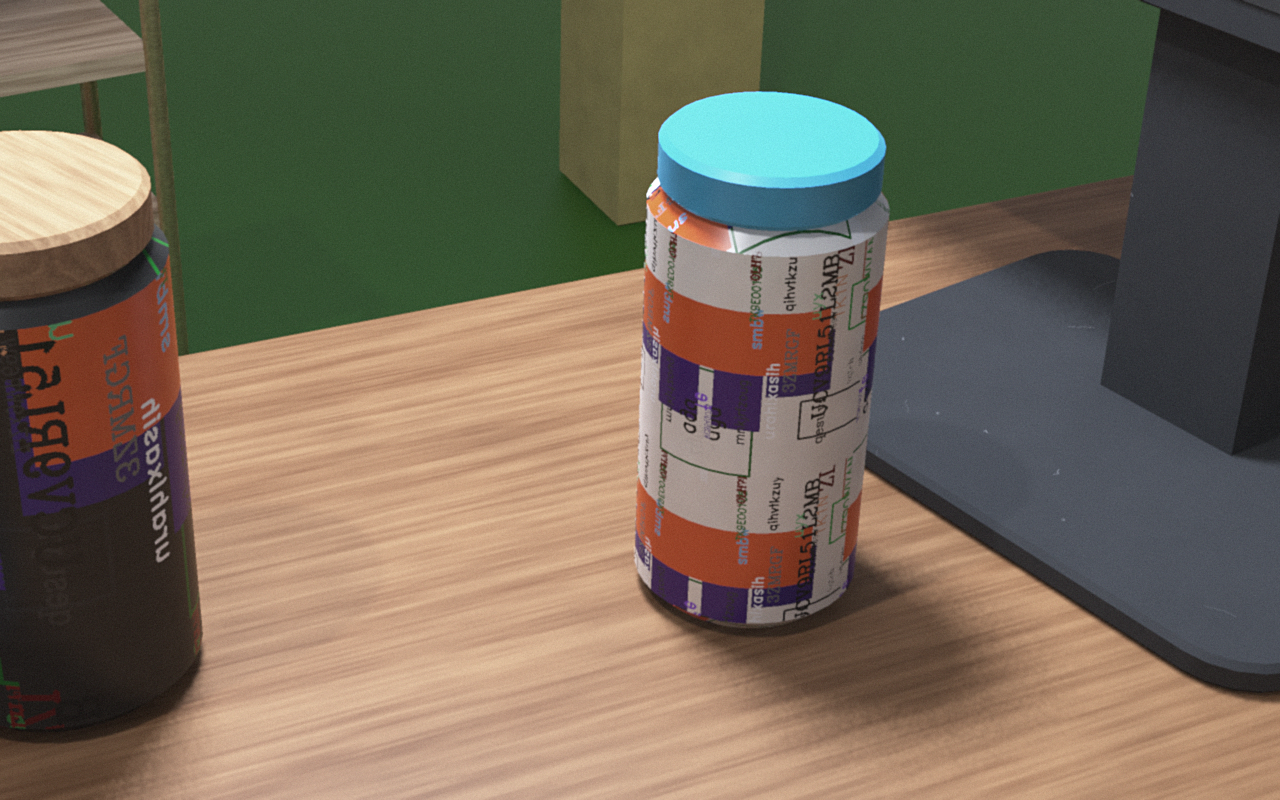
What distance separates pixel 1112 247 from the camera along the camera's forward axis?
0.836 meters

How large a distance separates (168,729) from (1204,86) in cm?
35.5

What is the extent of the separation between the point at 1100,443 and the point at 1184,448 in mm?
27

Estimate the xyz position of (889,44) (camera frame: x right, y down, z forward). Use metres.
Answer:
(0.402, -0.573, 3.482)

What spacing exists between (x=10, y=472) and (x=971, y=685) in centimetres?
26.2

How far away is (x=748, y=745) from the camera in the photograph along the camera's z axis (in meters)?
0.571

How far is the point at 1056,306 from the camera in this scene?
0.770 metres

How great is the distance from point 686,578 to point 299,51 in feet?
9.473

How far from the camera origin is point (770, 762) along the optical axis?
565mm

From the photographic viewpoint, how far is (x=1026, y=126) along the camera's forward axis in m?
3.209

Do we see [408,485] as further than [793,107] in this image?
Yes

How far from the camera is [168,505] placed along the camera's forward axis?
21.77 inches

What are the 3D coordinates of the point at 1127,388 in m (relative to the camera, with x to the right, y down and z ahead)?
(0.161, -0.004, 0.713)

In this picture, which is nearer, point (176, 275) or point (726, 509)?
point (726, 509)

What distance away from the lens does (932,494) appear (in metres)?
0.666

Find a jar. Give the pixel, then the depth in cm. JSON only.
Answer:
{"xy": [758, 355], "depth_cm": 56.4}

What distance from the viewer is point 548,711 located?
22.86 inches

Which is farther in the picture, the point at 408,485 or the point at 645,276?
the point at 408,485
